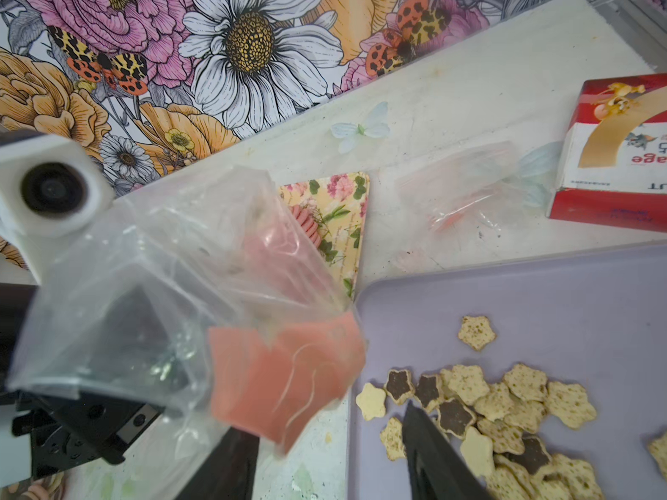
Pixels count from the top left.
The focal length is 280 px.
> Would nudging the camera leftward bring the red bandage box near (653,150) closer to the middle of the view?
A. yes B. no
B. no
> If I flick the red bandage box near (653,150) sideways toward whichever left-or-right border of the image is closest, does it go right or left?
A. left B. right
B. right
